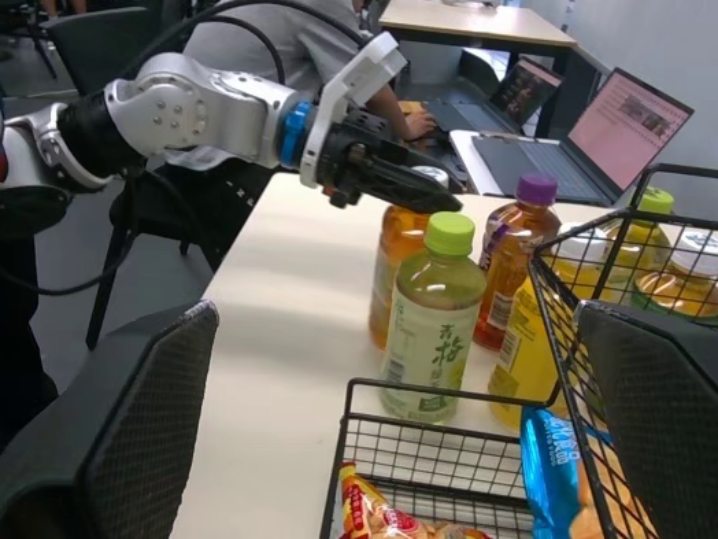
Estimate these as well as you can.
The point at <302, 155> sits 15 inches from the camera.
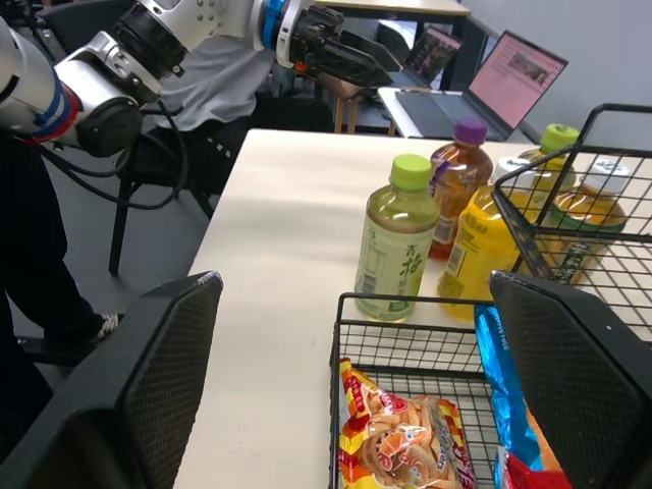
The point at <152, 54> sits 14 inches from the camera.
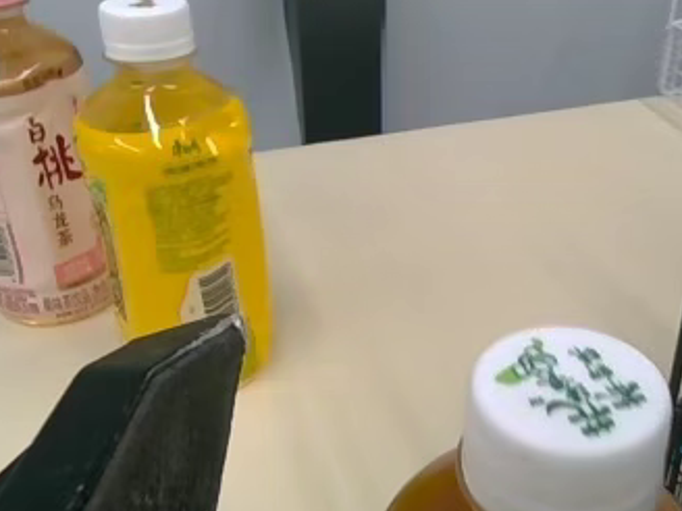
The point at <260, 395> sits 14 inches from the camera.
